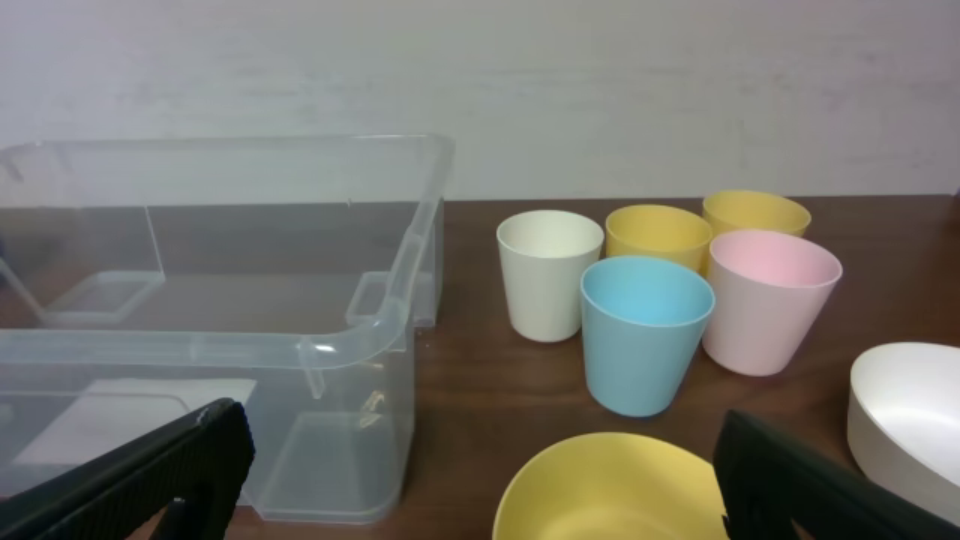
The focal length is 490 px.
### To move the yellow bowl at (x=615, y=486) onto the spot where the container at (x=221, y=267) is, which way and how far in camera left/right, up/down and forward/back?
Left: 31.4cm, then up: 11.2cm, then forward: 21.4cm.

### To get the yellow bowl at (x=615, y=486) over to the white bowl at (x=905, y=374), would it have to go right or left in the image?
Right.

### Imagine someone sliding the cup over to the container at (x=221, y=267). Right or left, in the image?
Left.

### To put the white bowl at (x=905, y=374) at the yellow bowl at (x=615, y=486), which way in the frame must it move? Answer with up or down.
Down.

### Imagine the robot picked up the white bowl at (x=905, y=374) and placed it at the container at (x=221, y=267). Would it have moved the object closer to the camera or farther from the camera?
Farther.

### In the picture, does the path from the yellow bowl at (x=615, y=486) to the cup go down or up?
Up.

